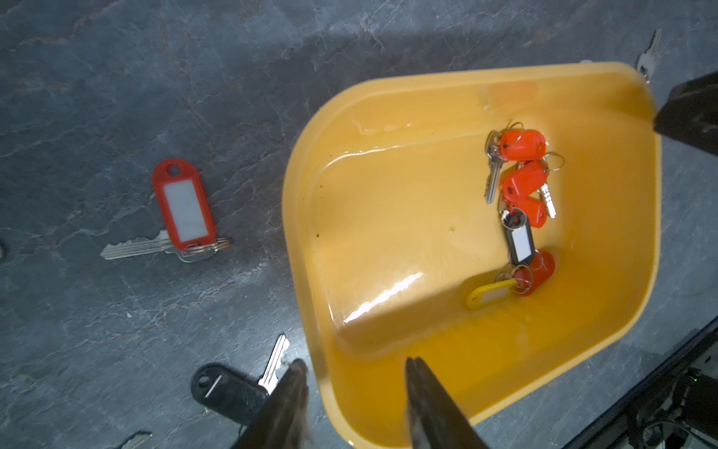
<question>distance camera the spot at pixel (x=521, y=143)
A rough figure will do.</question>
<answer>About 8 in.</answer>
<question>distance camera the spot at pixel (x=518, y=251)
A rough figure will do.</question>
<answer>About 8 in.</answer>
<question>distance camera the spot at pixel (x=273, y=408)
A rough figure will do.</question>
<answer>About 3 in.</answer>
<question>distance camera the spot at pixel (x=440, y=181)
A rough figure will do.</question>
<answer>About 7 in.</answer>
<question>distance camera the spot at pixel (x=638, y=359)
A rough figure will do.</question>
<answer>About 12 in.</answer>
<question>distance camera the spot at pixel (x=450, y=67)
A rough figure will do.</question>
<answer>About 7 in.</answer>
